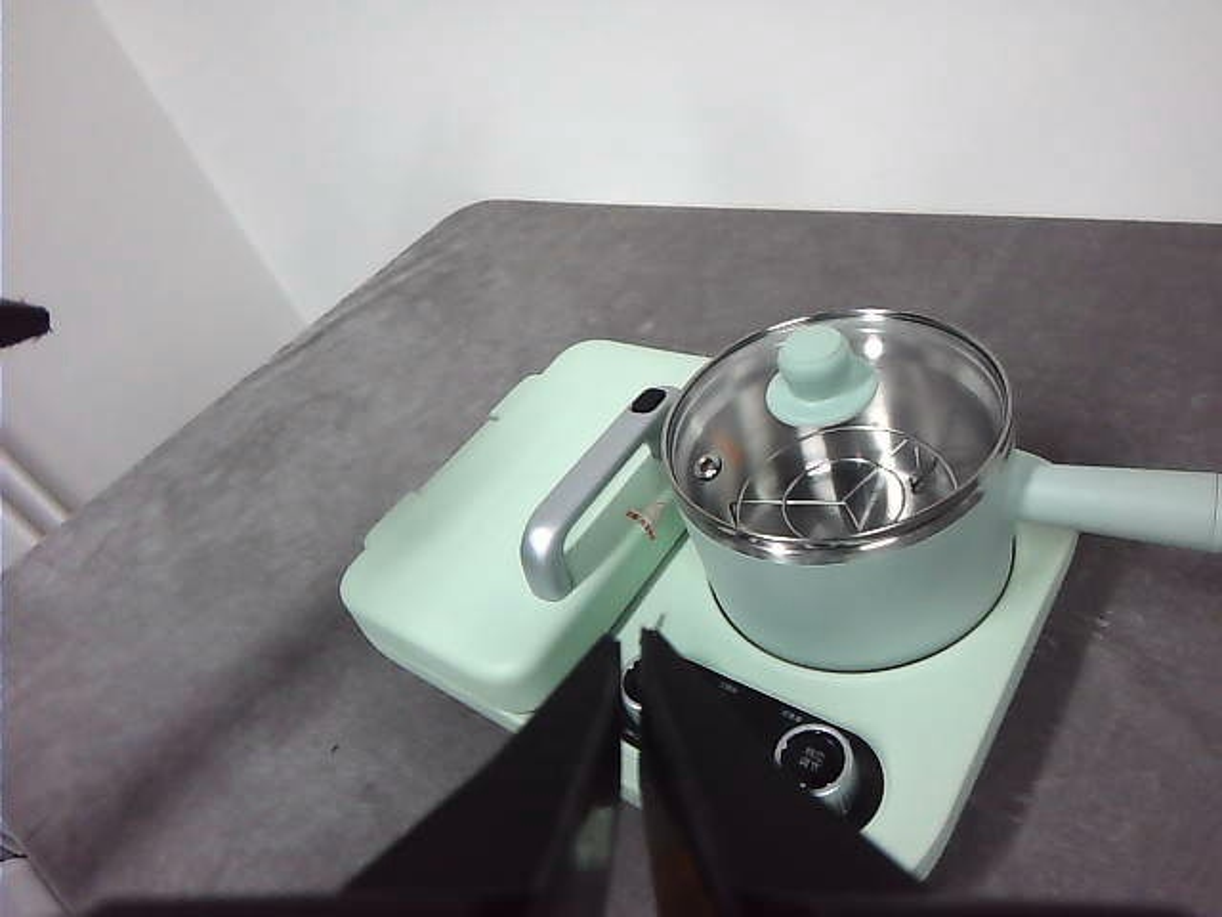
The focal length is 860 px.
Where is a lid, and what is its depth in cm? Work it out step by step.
Location: (842, 430)
Edges: (671, 475), (1009, 393)
Size in the image = sqrt((1009 - 671)^2 + (475 - 393)^2) = 348 px
Real size: about 15.2 cm
Depth = focal length * real size / size in the image = 860 * 15.2 / 348 = 37.6 cm
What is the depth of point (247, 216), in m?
1.514
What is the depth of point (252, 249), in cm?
151.2
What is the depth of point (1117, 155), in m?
0.655
